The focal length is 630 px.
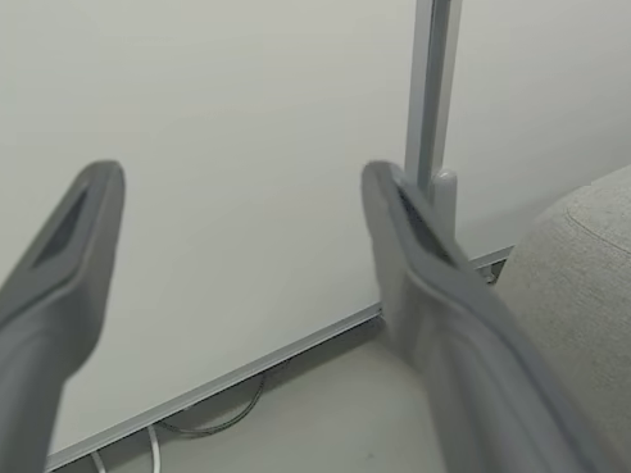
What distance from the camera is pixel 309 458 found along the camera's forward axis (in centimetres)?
74.5

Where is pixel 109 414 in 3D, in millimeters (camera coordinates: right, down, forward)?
(-209, 179, 655)

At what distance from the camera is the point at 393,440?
2.534ft

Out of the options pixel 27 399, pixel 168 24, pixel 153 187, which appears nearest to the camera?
pixel 27 399

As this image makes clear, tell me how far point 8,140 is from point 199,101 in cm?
16.8

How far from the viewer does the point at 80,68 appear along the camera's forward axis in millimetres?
482

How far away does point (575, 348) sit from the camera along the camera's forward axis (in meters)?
0.52

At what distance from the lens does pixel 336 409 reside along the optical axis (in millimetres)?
806

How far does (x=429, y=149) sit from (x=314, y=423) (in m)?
0.35

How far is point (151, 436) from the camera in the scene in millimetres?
747

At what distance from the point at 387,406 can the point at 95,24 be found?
56.6 centimetres

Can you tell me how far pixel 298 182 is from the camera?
0.67 meters

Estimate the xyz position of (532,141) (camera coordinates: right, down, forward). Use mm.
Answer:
(302, -135, 902)

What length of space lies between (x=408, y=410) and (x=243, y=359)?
0.709 feet

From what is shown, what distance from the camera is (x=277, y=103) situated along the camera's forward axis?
0.61 meters

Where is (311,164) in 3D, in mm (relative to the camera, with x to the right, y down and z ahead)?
(-6, -77, 673)

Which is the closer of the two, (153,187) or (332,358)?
(153,187)

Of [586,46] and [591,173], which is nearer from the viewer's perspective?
[586,46]

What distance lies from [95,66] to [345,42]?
10.27 inches

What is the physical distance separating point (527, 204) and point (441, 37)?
0.35m

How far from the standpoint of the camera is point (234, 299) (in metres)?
0.69

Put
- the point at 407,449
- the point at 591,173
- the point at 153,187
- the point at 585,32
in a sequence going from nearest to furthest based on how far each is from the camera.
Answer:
the point at 153,187 < the point at 407,449 < the point at 585,32 < the point at 591,173

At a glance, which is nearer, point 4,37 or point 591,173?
point 4,37
